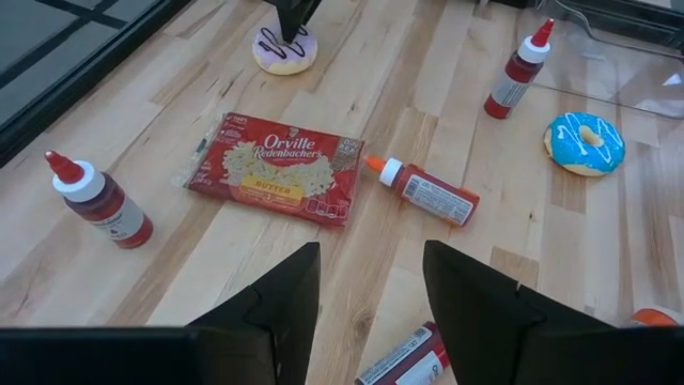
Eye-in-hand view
What's the fingertip-to-target distance if the target is the donut located at (583, 139)? Use cm. Answer: Approximately 39.0 centimeters.
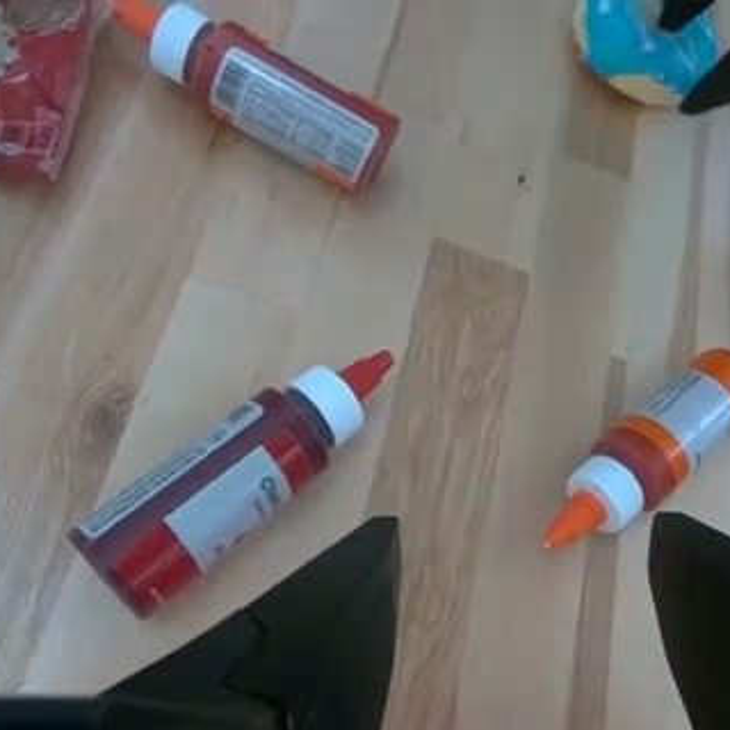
What's the fingertip-to-target distance if the target is the small orange-capped bottle located at (653, 448)? Use cm. Answer: Approximately 18.6 centimeters.
